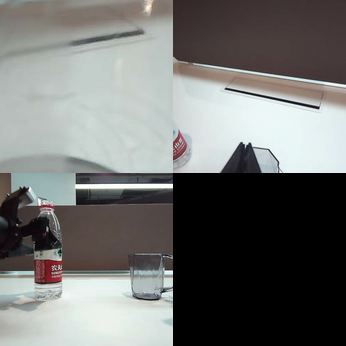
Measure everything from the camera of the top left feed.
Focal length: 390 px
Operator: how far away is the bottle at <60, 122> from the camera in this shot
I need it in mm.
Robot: 300 mm
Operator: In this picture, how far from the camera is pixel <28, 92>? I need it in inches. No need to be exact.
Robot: 13 in
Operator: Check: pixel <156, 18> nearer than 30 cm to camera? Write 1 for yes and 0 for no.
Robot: 0
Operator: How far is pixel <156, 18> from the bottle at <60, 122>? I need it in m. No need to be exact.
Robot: 0.25 m
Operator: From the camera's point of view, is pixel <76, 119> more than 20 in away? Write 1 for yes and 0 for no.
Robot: 0
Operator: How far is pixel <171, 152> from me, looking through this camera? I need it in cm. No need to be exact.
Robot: 30 cm
